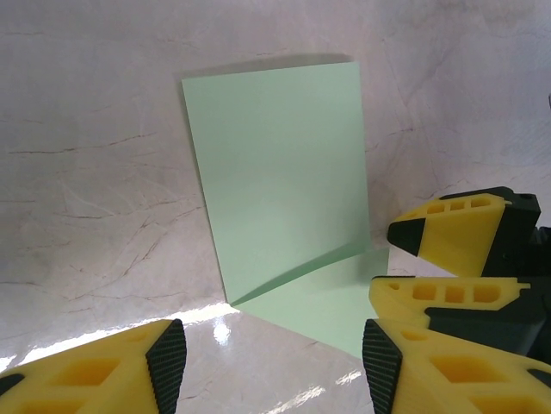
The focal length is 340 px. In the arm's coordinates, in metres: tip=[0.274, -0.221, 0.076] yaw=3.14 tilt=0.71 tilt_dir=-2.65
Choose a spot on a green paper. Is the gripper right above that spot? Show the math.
Green paper: at (325, 306)
Where the gripper would land: (186, 278)
Offset right in the image ~ 0.081 m
Offset up in the image ~ -0.034 m
Image right, in the arm's axes = (cos(yaw), sin(yaw)) = (cos(3.14), sin(3.14)) = (-1.000, 0.002)
Image up, in the arm's axes = (-sin(yaw), cos(yaw)) = (-0.002, -1.000)
Move = offset right * image right + offset up * image up = 0.081 * (-1.000, 0.002) + (-0.034) * (-0.002, -1.000) = (-0.081, 0.034) m
Target = tip + move = (0.274, -0.221) + (-0.081, 0.034) = (0.193, -0.187) m
Length of the move = sqrt((-0.081)**2 + 0.034**2) = 0.088 m
Lined up (within 0.02 m)? 0.088 >= 0.02, so no
